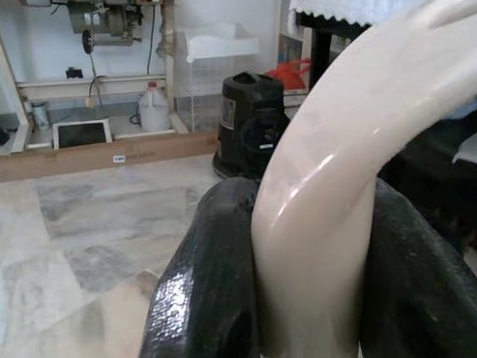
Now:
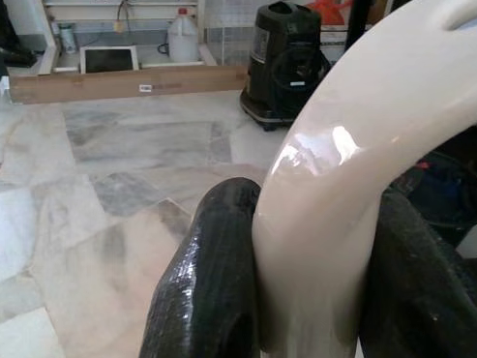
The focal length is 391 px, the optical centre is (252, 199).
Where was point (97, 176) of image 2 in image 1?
[72, 251]
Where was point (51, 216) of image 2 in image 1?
[25, 297]
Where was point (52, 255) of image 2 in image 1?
[26, 341]
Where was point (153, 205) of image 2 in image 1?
[131, 277]
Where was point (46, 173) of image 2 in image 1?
[19, 252]
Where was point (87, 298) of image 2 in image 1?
out of view
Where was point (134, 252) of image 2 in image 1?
[114, 328]
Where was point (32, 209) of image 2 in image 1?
[4, 292]
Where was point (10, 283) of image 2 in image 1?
out of view
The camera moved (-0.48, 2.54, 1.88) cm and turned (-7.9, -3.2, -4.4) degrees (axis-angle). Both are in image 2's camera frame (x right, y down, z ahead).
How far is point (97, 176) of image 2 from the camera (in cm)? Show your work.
In image 1: (72, 251)
Lens distortion: small
Corrected for the turn = (72, 251) rotated by (7.9, 3.2, 4.4) degrees = (98, 184)
Disparity in y = 184 − 176 = 8 px, too small to triangulate
Depth ≈ 122.2 cm
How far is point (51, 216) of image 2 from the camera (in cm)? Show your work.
In image 1: (25, 297)
Lens distortion: small
Corrected for the turn = (25, 297) rotated by (7.9, 3.2, 4.4) degrees = (53, 223)
Disparity in y = 223 − 216 = 7 px, too small to triangulate
Depth ≈ 108.1 cm
